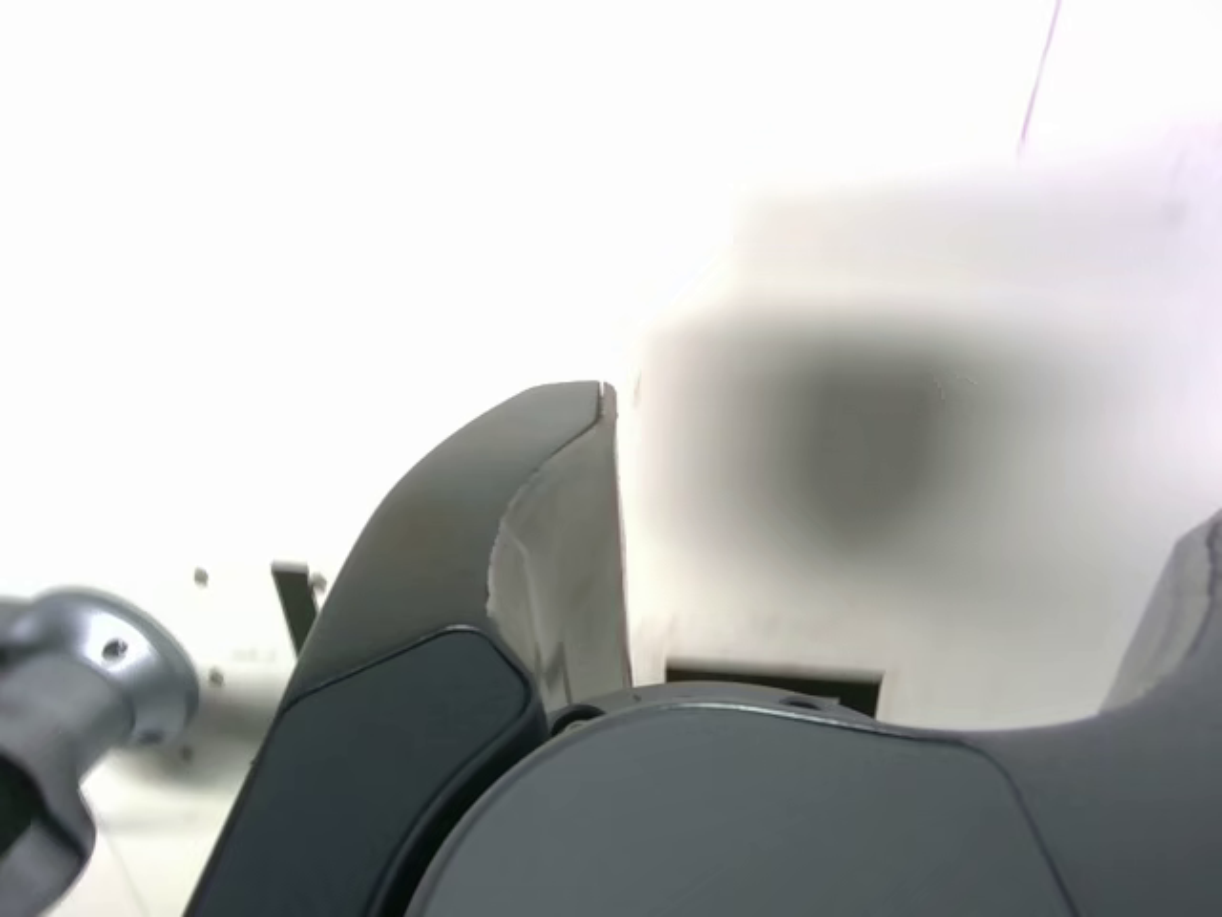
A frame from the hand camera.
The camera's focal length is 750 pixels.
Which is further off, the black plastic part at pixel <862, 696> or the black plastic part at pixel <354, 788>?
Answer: black plastic part at pixel <862, 696>
